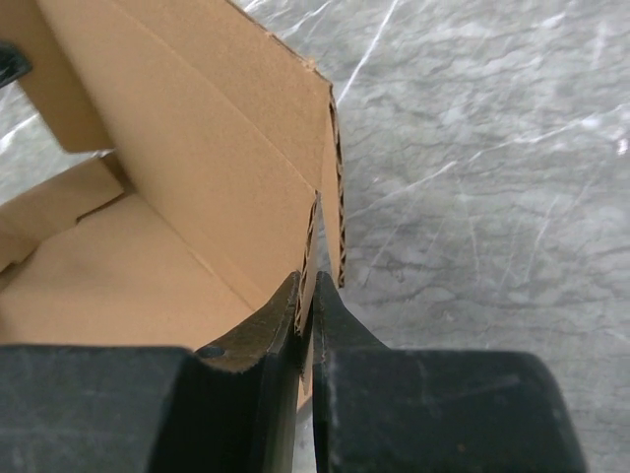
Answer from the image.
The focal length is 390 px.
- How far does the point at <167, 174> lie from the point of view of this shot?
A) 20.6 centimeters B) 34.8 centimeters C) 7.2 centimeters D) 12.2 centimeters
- A
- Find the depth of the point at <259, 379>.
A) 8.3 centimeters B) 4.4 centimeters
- B
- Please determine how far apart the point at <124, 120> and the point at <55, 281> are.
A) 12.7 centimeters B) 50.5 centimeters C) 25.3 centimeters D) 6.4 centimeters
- A
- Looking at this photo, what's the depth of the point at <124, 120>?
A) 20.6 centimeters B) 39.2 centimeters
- A
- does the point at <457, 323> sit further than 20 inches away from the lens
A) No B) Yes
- A
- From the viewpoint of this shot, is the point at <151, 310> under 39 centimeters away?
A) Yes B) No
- A
